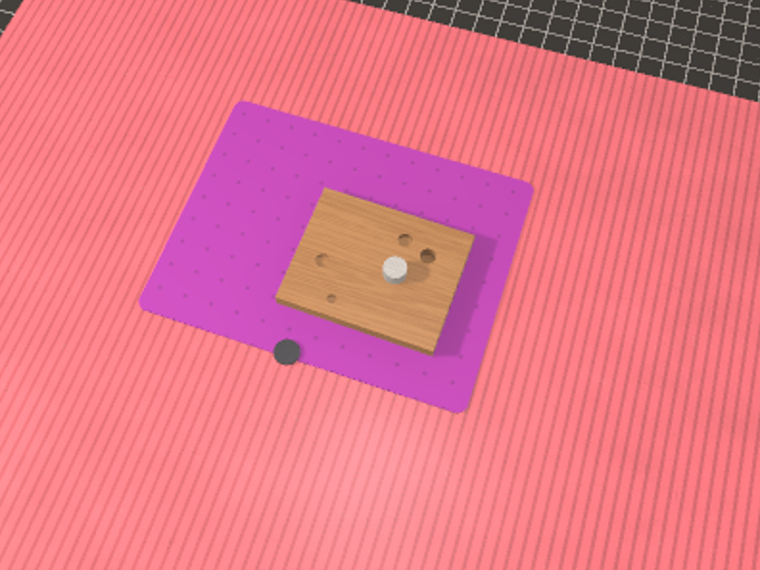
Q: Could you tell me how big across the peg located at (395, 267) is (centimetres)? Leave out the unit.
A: 1.8
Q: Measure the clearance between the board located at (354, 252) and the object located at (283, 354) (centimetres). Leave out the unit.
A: 2.5
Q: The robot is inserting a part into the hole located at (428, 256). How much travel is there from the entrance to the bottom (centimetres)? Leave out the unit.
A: 1.0
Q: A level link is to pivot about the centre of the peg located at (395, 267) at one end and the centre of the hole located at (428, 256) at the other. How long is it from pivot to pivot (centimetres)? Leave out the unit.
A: 3.0
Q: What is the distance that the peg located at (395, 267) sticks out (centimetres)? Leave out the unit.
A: 1.0
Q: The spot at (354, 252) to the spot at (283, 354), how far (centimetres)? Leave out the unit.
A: 9.6
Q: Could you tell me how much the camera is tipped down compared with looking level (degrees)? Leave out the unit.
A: 65
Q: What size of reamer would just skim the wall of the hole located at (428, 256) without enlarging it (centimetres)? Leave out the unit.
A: 1.3
